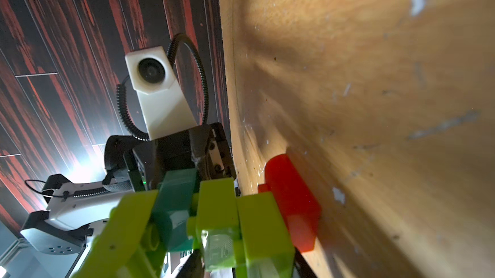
(1) Vertically, in the tool's frame, how far is it from the tool tip's line to the lime green studded brick at [269, 248]? A rough figure will do. Don't use digits.
Solution: up by one inch
